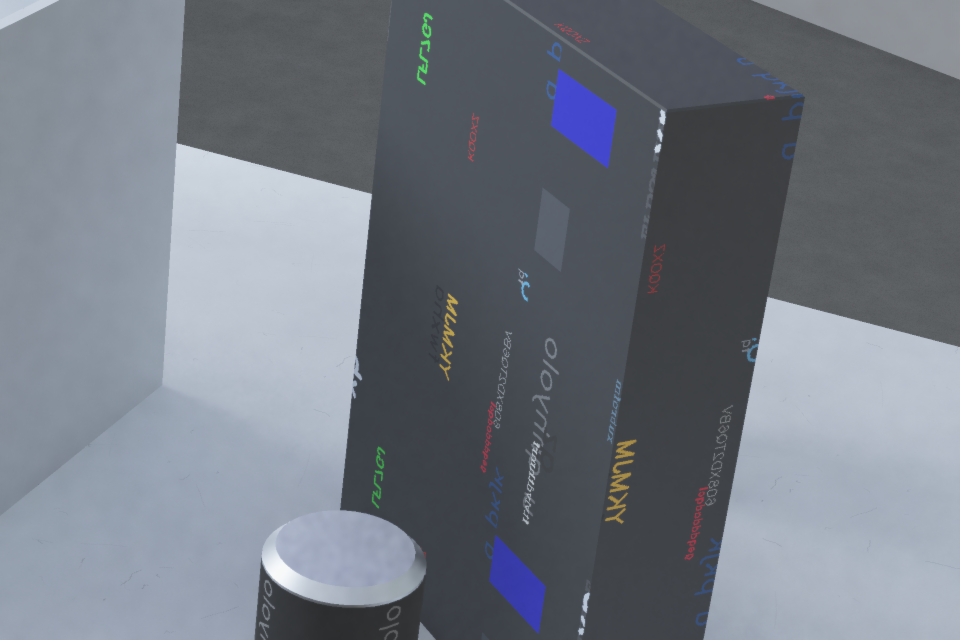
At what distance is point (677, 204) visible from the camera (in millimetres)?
780

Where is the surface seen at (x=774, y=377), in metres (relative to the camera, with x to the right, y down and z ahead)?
(0.148, 0.029, 1.192)

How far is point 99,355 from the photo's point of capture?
3.431 ft

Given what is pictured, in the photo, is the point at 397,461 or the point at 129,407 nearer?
the point at 397,461

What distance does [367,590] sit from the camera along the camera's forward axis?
2.435ft

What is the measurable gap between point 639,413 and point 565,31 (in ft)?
0.438

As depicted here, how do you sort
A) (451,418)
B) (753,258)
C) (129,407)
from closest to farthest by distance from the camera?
(753,258)
(451,418)
(129,407)

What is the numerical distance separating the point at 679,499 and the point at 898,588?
8.72 inches

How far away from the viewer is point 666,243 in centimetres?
78.6

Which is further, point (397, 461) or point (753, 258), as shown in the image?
point (397, 461)

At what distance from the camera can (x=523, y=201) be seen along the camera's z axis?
0.846 meters

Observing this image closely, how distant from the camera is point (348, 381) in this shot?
3.736 feet

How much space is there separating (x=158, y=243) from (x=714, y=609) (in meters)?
0.298

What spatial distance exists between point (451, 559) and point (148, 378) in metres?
0.229

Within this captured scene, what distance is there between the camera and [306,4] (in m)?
3.755

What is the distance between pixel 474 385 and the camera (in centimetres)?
89.6

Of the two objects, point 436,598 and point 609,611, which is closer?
point 609,611

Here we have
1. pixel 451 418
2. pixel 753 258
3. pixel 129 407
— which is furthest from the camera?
pixel 129 407

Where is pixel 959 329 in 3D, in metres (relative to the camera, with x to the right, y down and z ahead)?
(0.599, 0.012, 2.969)

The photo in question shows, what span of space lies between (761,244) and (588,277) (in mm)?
60

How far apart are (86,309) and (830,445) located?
0.361m

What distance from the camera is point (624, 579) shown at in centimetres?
84.9

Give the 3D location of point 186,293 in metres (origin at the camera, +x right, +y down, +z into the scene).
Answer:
(-0.148, -0.013, 1.202)
